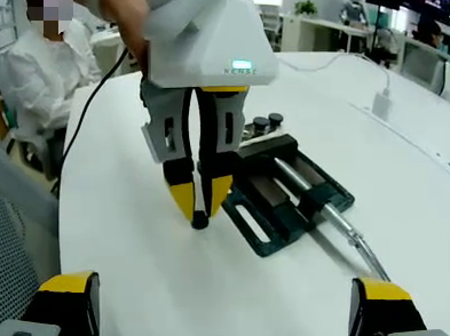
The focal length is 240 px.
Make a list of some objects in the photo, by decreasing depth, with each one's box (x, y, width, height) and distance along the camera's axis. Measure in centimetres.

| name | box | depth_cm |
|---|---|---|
| green potted plant | [294, 0, 23, 16] | 350.5 |
| black metal knob | [268, 113, 16, 17] | 27.3 |
| black metal knob | [253, 117, 16, 18] | 26.5 |
| silver metal rod | [275, 158, 115, 123] | 17.5 |

